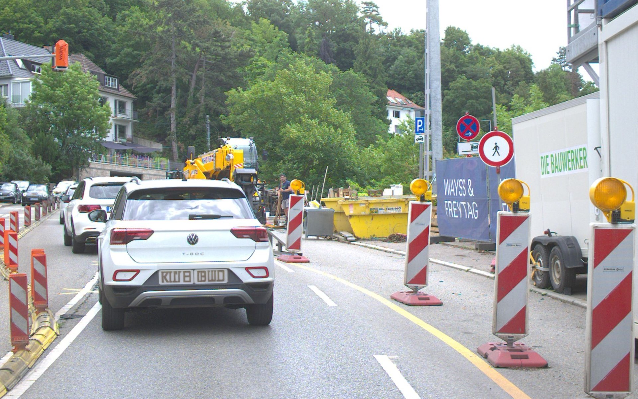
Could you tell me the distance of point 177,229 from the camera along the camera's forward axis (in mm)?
10851

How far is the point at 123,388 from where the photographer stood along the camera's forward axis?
8.55 metres

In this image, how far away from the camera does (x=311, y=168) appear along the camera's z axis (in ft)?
234

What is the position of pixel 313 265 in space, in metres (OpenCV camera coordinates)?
(-0.06, 1.25, 20.32)

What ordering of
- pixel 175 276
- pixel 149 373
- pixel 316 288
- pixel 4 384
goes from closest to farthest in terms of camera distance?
1. pixel 4 384
2. pixel 149 373
3. pixel 175 276
4. pixel 316 288

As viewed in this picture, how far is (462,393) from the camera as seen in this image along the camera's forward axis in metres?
8.31

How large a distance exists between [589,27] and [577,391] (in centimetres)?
439

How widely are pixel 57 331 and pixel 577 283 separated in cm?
691

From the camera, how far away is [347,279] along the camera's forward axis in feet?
57.9

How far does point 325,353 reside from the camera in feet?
34.3

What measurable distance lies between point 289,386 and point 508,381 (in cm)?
171

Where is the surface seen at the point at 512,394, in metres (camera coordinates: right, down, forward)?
(1.43, 1.44, 8.32)

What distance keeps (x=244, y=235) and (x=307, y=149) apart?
199 feet

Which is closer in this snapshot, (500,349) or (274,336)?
(500,349)

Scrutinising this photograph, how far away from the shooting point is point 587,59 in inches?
437

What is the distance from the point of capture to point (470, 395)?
27.1 ft

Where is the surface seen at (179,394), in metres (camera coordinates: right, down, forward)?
(-1.01, 1.46, 8.39)

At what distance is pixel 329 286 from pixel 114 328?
5850 mm

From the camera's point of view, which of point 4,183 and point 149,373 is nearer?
point 149,373

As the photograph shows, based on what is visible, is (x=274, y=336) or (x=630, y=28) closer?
(x=630, y=28)

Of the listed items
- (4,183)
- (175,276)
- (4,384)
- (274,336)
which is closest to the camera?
(4,384)

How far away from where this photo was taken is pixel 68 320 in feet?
41.8

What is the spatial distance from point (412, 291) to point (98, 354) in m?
6.45
